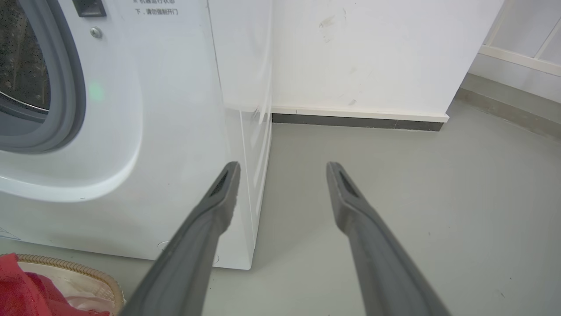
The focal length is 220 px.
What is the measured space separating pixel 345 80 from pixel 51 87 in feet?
2.504

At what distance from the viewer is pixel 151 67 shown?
0.560 feet

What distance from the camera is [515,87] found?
3.543 ft

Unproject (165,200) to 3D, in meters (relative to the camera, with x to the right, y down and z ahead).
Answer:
(-0.155, 0.062, 0.292)

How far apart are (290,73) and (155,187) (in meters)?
0.639

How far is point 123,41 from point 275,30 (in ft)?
2.021

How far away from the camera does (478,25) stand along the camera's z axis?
63.5cm

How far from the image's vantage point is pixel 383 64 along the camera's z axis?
2.389 feet

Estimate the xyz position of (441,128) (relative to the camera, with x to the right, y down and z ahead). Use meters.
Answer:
(0.673, -0.109, 0.885)

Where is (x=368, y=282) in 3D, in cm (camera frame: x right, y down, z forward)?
(2.7, 3.9, 6.4)

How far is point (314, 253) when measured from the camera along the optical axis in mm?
500

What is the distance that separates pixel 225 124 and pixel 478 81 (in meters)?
1.513

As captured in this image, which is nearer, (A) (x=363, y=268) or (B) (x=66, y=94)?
(A) (x=363, y=268)

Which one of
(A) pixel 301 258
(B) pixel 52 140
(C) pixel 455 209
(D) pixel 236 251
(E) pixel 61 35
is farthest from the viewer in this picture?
(C) pixel 455 209

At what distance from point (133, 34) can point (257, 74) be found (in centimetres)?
24.6

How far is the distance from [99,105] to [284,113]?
2.272 ft

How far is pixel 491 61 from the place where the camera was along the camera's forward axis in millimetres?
1100

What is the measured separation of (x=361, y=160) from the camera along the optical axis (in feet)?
2.439

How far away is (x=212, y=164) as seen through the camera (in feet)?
0.788

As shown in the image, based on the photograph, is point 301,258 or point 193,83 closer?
point 193,83

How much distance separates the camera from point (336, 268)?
0.476 metres

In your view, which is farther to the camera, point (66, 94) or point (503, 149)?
point (503, 149)

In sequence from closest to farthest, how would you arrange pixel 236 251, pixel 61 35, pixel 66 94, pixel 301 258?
1. pixel 61 35
2. pixel 66 94
3. pixel 236 251
4. pixel 301 258
